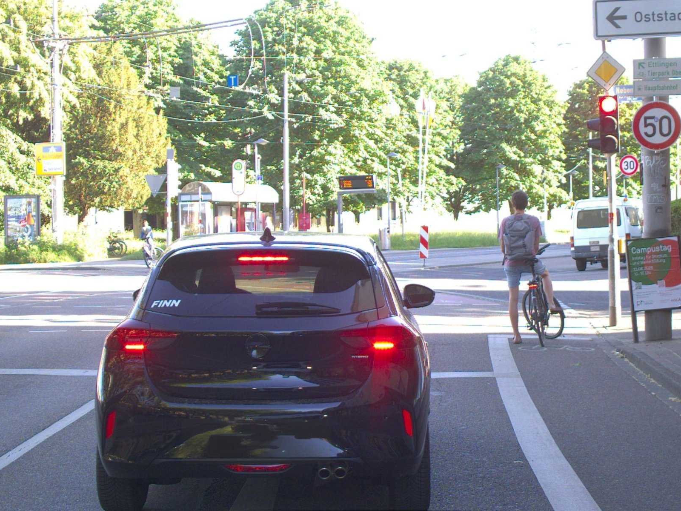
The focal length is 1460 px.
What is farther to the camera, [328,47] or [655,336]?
[328,47]

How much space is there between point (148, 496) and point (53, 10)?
180 feet

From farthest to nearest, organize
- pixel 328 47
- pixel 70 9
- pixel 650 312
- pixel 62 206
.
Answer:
pixel 328 47 > pixel 62 206 > pixel 70 9 > pixel 650 312

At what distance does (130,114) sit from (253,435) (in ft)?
186

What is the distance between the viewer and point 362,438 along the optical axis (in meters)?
6.85

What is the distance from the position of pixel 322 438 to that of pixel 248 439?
428mm

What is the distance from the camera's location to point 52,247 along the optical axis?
55.6 meters

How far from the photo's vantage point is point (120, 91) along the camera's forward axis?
64227 millimetres

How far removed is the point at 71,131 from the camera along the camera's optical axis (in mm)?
55807

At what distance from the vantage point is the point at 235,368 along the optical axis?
7.04 m

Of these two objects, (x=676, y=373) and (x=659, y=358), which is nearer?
(x=676, y=373)

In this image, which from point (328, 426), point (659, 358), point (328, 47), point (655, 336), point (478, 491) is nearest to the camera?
point (328, 426)

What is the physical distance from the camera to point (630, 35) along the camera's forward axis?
1739cm

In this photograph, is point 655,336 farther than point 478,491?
Yes

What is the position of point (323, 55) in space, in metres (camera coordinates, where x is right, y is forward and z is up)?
(-0.86, 73.79, 10.08)

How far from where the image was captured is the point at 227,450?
6.89 m

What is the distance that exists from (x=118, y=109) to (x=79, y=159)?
11747 mm

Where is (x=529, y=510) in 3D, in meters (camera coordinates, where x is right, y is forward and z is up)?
(1.01, 7.76, -1.35)

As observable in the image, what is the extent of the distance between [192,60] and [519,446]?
66.4 metres

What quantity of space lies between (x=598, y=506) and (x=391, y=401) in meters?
1.57

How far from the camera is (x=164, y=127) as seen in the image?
63.7 m

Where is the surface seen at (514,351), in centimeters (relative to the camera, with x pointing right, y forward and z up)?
(202, 1694, -111)

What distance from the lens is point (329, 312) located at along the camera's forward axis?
7.00 meters
